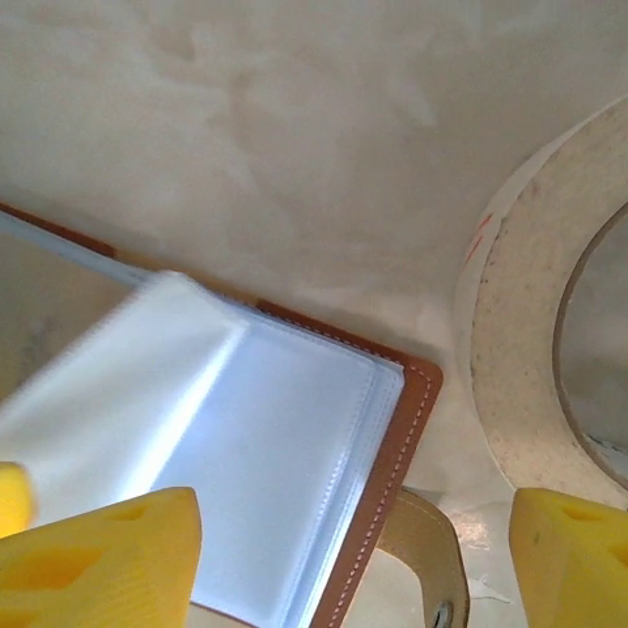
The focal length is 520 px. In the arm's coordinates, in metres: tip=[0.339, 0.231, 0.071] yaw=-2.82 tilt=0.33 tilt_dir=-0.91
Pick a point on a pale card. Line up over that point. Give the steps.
Pale card: at (26, 309)
Spot straight below the gripper: (375, 423)
Error right in the picture ≈ -0.102 m
Error up in the picture ≈ 0.031 m
Picture right, in the arm's axes = (cos(yaw), sin(yaw)) = (cos(-2.82), sin(-2.82)) = (-0.949, -0.316)
Picture up, in the arm's axes = (-sin(yaw), cos(yaw)) = (0.316, -0.949)
Move = error right × picture right + error up × picture up = -0.102 × (-0.949, -0.316) + 0.031 × (0.316, -0.949) = (0.107, 0.003) m
Goal = tip + move = (0.339, 0.231) + (0.107, 0.003) = (0.446, 0.234) m
Length of the move = √(0.107² + 0.003²) = 0.107 m
Lined up to begin with (within 0.02 m)? 0.107 ≥ 0.02, so no
